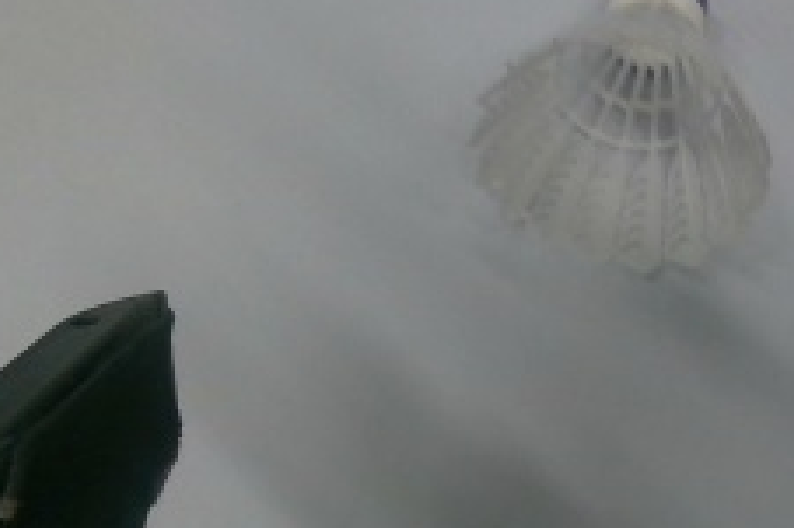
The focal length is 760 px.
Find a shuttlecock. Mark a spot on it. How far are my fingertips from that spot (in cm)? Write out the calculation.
Where the fingertips would meet: at (482, 333), depth ≈ 11.2 cm
Shuttlecock: at (620, 141), depth ≈ 19.9 cm
Ahead = object depth - fingertip depth = 19.9 - 11.2 = 8.7 cm
Right of the fingertips ≈ 4.3 cm
Down from the fingertips ≈ -4.5 cm
Total distance = √(ahead² + right² + down²) = √(8.7² + 4.3² + (-4.5)²) = 10.7 cm
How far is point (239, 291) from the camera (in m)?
0.19
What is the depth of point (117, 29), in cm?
21.4
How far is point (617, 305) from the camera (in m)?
0.18
